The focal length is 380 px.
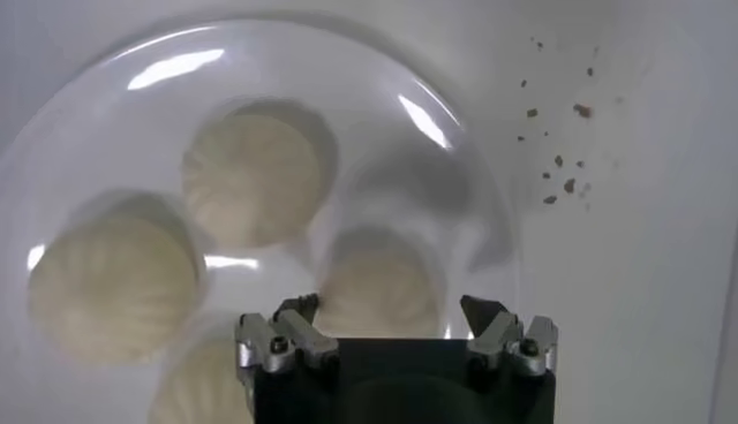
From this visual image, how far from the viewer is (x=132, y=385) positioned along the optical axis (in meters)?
0.24

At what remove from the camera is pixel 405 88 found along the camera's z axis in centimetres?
23.8

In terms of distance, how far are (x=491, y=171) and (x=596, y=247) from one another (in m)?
0.10

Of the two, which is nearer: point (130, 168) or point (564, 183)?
point (130, 168)

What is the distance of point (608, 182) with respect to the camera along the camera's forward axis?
0.942 feet

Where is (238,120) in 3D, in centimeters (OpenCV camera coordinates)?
(-8.3, -5.9, 23.3)

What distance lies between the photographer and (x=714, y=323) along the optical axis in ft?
1.00

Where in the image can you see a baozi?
(381, 294)

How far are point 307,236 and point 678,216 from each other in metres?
0.29

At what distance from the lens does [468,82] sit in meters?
0.27

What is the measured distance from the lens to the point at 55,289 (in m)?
0.19

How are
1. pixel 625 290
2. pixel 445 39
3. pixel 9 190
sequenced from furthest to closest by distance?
pixel 625 290 > pixel 445 39 > pixel 9 190

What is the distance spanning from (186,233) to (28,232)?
0.269 feet

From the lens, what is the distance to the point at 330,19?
252 millimetres

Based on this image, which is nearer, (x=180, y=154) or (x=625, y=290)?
(x=180, y=154)

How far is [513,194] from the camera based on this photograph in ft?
0.91

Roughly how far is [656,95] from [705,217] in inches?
4.12

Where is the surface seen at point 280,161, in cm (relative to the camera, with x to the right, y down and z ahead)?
(-5.8, -3.4, 23.8)
